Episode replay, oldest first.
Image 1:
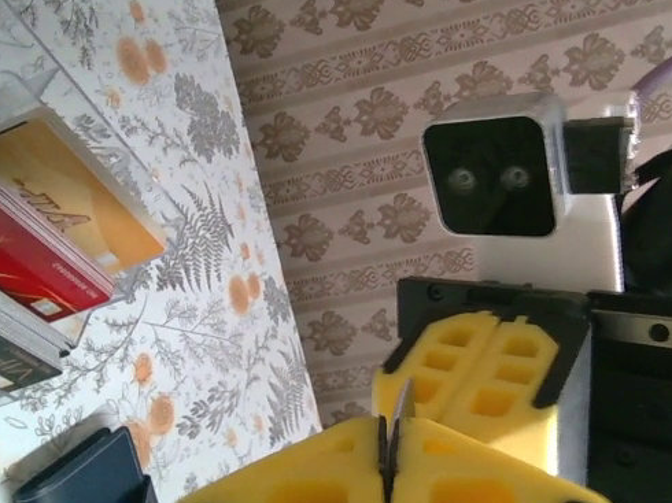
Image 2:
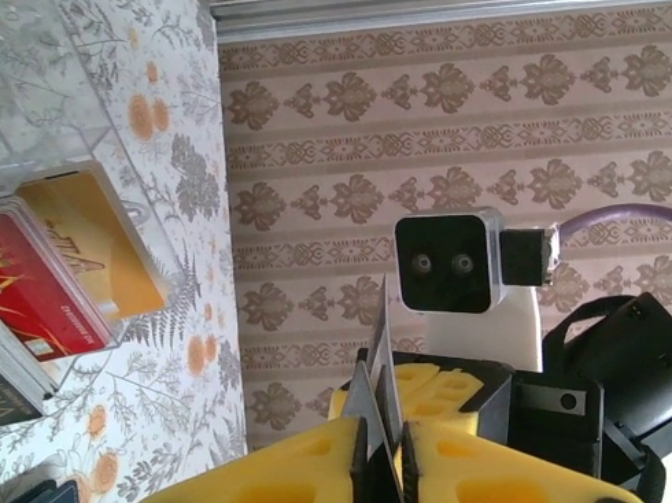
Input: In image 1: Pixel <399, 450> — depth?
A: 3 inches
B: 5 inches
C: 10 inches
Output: A
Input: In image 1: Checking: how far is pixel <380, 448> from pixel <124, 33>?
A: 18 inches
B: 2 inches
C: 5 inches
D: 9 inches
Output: A
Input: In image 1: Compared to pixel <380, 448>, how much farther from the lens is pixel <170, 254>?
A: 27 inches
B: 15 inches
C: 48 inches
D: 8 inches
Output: B
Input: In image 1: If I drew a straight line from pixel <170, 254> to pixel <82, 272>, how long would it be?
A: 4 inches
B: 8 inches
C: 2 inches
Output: B
